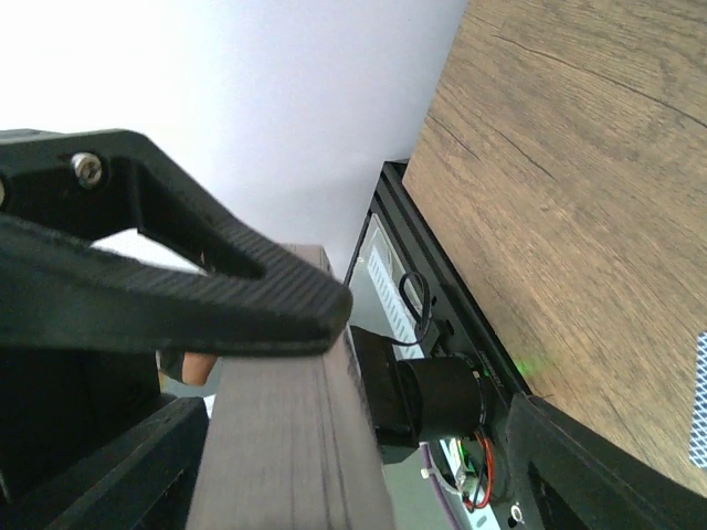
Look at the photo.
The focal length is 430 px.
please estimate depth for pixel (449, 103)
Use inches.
15.9

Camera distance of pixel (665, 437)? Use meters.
0.212

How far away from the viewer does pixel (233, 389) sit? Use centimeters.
5.9

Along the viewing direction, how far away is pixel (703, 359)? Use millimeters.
196

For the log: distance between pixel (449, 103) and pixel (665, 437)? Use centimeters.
31.3

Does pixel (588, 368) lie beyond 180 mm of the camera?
yes

